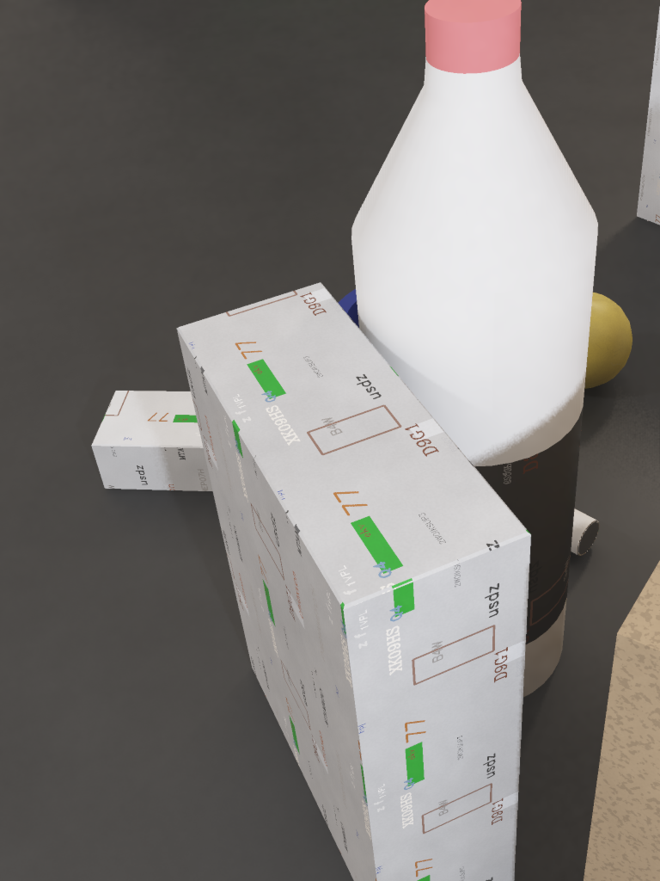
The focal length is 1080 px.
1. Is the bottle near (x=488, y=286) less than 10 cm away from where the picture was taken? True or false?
False
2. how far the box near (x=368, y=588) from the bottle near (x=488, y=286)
Approximately 11.6 cm
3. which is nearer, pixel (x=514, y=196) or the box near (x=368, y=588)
The box near (x=368, y=588)
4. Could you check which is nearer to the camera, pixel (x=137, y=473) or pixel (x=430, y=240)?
Pixel (x=430, y=240)
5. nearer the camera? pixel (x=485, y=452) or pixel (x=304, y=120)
Pixel (x=485, y=452)
